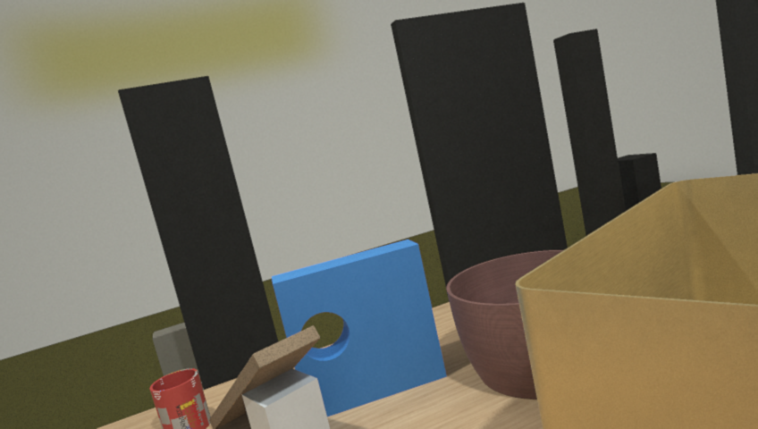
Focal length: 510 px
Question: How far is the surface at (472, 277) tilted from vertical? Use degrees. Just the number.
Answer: 0

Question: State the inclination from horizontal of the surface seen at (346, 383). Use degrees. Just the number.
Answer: 90

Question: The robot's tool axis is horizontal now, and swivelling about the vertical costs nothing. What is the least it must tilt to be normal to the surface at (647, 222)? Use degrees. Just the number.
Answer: 0

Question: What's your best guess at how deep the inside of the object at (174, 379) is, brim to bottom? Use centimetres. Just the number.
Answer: 5

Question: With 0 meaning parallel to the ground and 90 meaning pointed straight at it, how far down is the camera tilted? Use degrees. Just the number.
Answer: 8

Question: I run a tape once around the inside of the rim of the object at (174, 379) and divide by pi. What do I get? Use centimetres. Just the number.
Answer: 4

